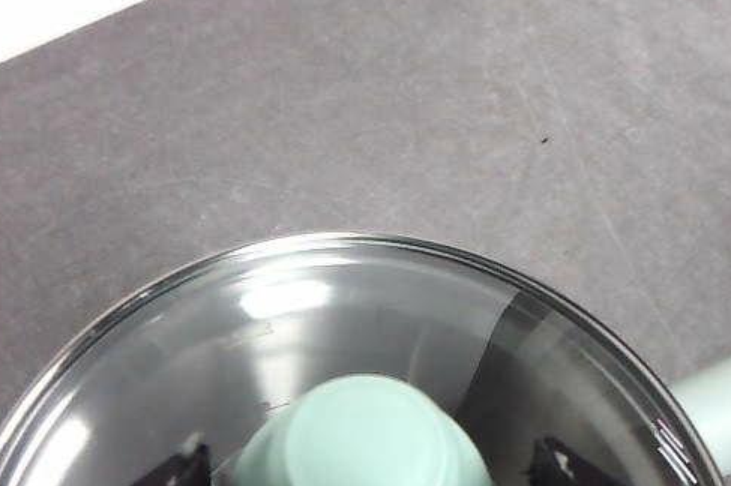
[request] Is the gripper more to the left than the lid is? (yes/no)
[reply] no
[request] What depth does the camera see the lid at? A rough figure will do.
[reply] Somewhere near 17 cm.
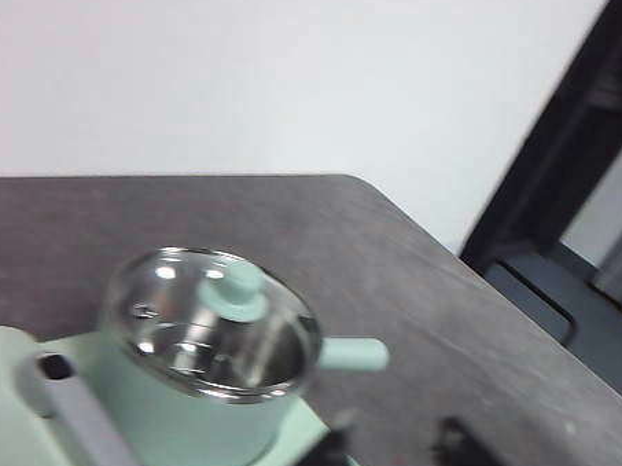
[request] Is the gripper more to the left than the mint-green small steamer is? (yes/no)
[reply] no
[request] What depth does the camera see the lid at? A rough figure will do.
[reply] Somewhere near 46 cm.
